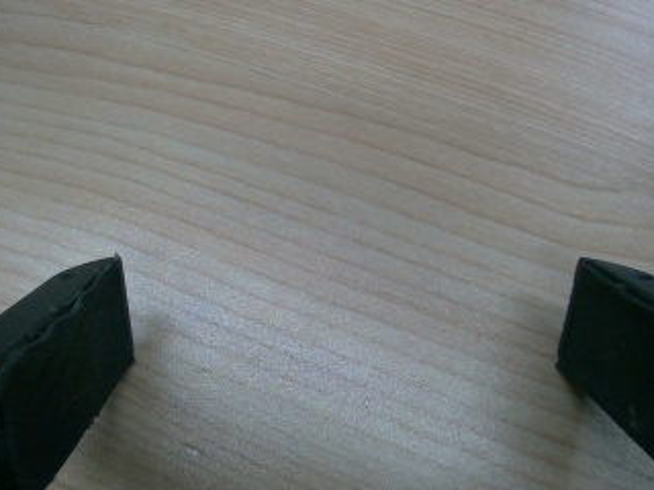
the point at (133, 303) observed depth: 10.0 cm.
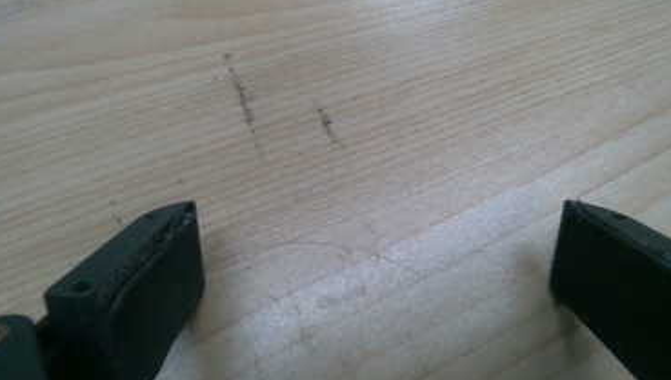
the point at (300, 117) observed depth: 12.1 cm.
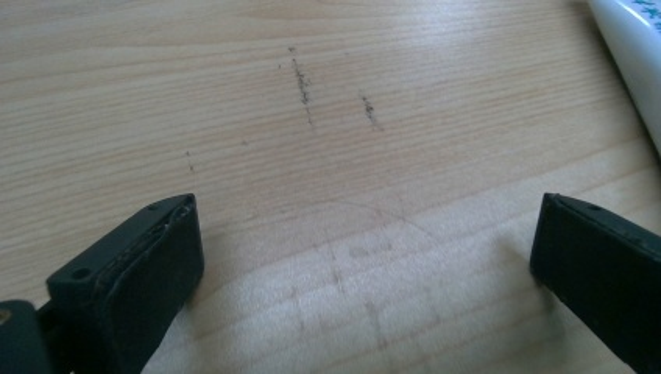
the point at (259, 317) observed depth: 9.1 cm.
